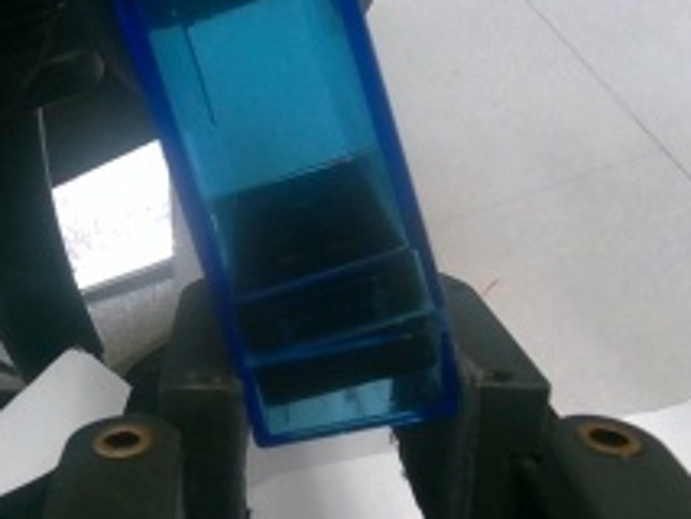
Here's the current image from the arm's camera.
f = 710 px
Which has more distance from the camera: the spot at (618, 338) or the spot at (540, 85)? The spot at (540, 85).
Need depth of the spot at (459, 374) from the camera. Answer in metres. 0.080 metres.
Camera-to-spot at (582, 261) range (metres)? 0.251 metres.
